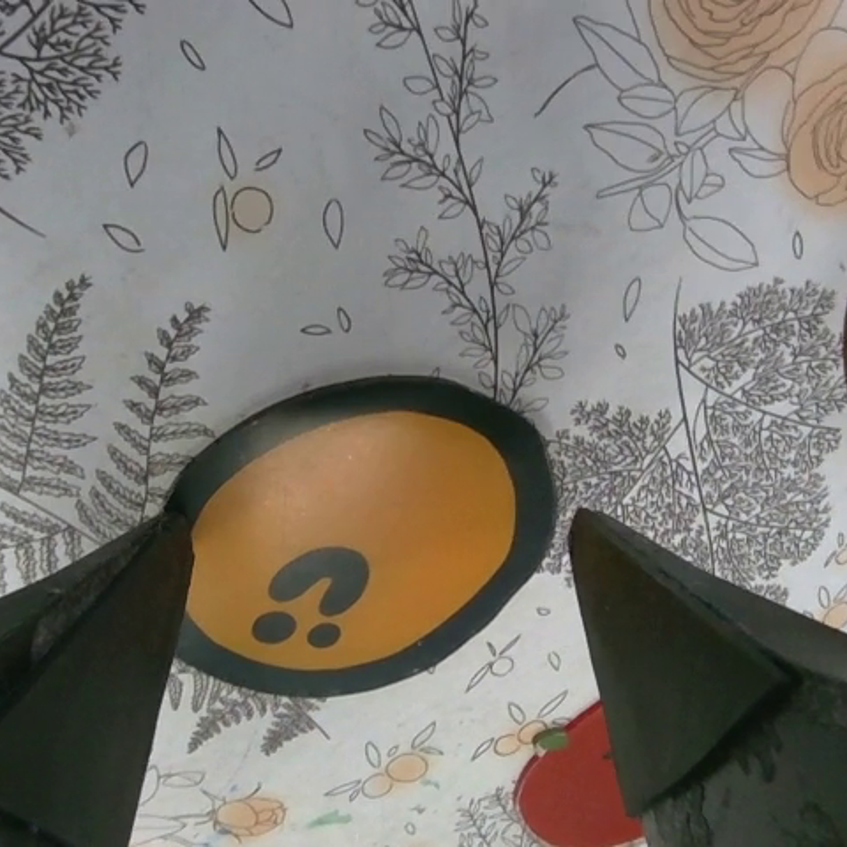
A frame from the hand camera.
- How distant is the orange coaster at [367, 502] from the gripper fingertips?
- approx. 13 millimetres
